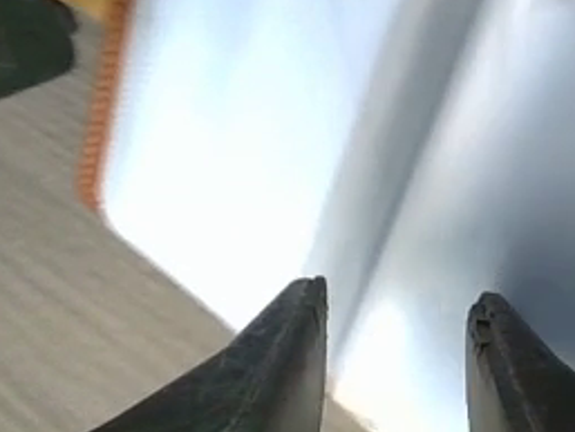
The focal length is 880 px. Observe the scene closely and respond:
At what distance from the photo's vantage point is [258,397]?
9.6 cm

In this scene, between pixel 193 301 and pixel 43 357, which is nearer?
pixel 193 301

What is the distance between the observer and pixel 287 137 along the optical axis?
0.163m

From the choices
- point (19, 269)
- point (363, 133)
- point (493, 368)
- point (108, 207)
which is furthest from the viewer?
point (19, 269)

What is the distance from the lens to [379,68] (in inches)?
5.76

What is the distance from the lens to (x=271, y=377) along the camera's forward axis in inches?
4.03

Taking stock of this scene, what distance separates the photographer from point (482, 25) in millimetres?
136

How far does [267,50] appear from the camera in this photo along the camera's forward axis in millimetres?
162

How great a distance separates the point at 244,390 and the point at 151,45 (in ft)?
0.335

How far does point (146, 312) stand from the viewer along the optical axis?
0.728 ft

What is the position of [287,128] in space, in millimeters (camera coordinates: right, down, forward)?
(0, -16, 163)

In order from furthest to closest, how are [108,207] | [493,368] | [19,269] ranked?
1. [19,269]
2. [108,207]
3. [493,368]

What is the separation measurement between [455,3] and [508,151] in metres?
0.025

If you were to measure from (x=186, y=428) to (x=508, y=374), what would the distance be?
3.7 centimetres

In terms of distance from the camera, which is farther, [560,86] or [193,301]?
[193,301]

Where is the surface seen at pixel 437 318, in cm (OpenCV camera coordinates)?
(2.7, 1.8, 15.4)

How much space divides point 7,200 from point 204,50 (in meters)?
0.098

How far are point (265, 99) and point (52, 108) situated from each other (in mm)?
79

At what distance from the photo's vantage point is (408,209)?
0.153m

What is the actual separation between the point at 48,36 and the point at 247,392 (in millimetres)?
94

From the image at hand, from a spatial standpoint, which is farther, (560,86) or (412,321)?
(412,321)

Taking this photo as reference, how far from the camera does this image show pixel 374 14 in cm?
14.4

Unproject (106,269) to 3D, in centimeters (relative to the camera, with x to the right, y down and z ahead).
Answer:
(-4.4, 1.3, 22.7)
